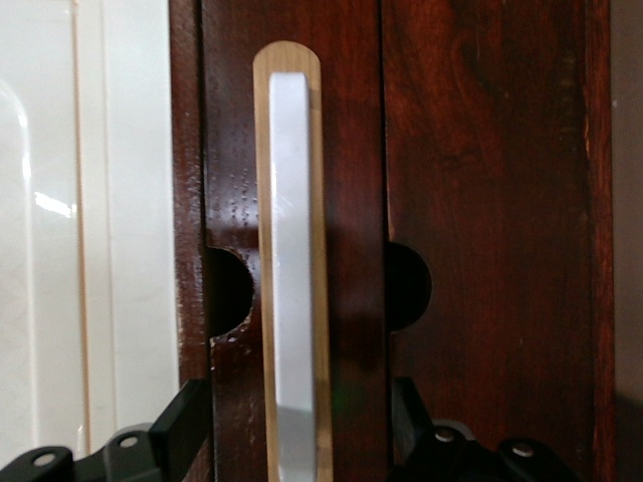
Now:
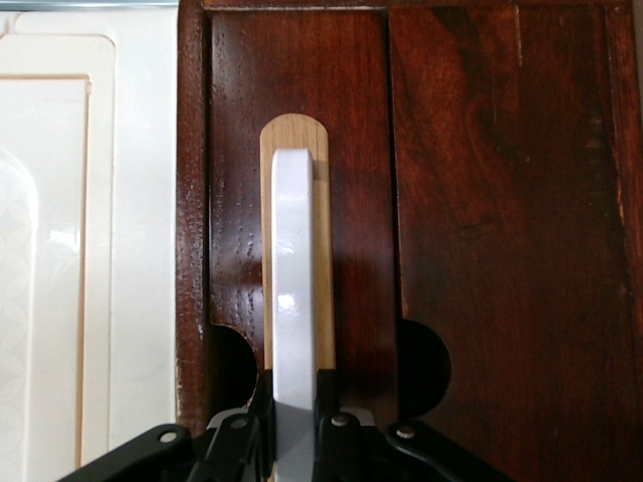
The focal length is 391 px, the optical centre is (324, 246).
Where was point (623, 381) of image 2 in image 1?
[579, 296]
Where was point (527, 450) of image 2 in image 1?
[496, 357]
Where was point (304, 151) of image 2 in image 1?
[301, 74]
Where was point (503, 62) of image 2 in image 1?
out of view
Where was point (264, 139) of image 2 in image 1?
[257, 65]
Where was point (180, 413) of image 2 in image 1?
[181, 330]
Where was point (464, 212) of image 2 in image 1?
[447, 143]
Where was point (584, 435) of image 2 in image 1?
[544, 343]
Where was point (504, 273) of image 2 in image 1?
[482, 201]
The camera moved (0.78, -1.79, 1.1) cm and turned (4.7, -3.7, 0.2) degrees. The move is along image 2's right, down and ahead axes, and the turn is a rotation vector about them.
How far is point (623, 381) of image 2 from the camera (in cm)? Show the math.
Match in image 1: (579, 296)
Lens distortion: small
With the camera's turn undone = (579, 296) rotated by (-4.7, 3.7, -0.2) degrees = (621, 331)
Shift in y = 331 - 381 = -50 px
Pixels from centre = 331 - 246 = 85 px
Depth = (focal length * move down - pixels from centre * move ahead) / shift = (391 * (-1.79) - 85 * 1.1) / (-50) = (-699.89 - 93.5) / (-50) = -793.39 / (-50) = 15.9 cm
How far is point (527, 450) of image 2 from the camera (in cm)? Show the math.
Match in image 1: (496, 357)
Lens distortion: small
With the camera's turn undone = (496, 357) rotated by (-4.7, 3.7, -0.2) degrees = (533, 396)
Shift in y = 396 - 450 = -54 px
Pixels from centre = 396 - 246 = 150 px
Depth = (focal length * move down - pixels from centre * move ahead) / shift = (391 * (-1.79) - 150 * 1.1) / (-54) = (-699.89 - 165) / (-54) = -864.89 / (-54) = 16.0 cm
